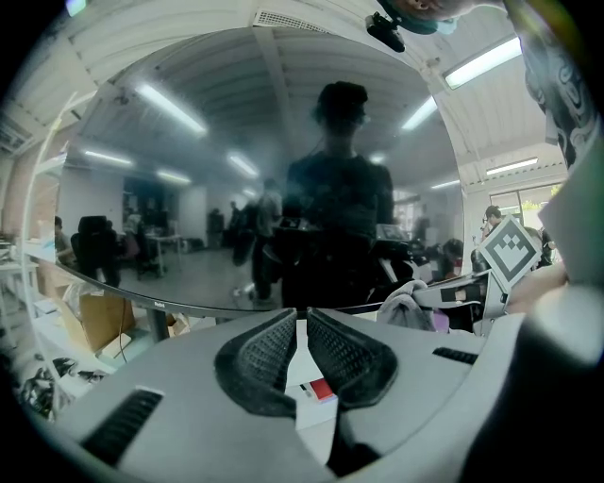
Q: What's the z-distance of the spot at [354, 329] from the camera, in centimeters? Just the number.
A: 6.8
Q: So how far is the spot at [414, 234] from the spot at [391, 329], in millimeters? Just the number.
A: 238
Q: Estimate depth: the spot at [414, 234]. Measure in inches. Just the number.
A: 8.9
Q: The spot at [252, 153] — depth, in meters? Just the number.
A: 0.237
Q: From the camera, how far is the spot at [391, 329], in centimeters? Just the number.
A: 6.3
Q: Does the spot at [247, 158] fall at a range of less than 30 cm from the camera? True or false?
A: True
